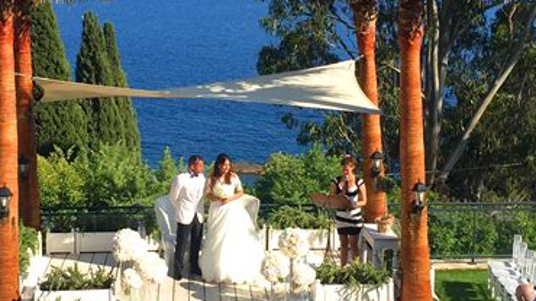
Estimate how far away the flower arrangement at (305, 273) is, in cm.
1203.9
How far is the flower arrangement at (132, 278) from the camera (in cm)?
1190.6
